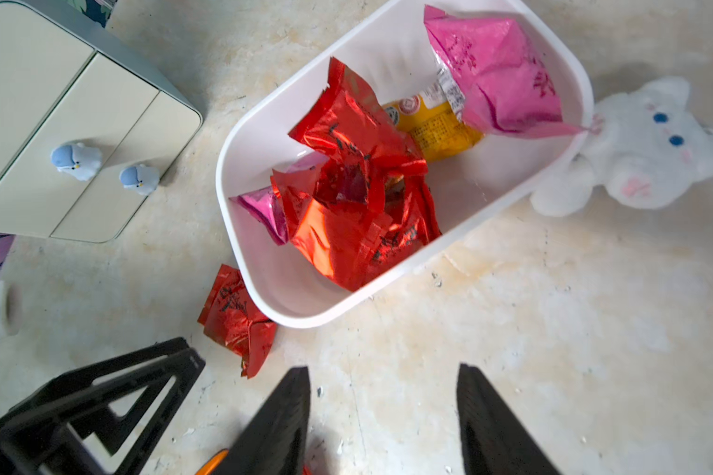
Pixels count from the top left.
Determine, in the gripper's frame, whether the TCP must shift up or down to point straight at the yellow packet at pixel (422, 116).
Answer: up
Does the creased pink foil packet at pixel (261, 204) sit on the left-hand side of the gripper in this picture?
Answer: Yes.
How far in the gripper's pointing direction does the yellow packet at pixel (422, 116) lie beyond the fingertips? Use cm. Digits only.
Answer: 15.7
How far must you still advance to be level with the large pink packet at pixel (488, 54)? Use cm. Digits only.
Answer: 13.9
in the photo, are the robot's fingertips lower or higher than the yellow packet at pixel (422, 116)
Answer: Lower.
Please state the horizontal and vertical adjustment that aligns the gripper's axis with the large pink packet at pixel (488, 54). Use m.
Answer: 0.068 to the right / 0.080 up
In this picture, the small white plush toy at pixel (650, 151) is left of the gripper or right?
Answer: right
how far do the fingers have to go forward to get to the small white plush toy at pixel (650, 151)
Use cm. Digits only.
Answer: 11.5
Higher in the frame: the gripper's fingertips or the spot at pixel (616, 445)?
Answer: The gripper's fingertips.
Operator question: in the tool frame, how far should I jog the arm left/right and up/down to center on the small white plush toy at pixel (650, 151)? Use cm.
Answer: 16.1 to the right / 3.4 up
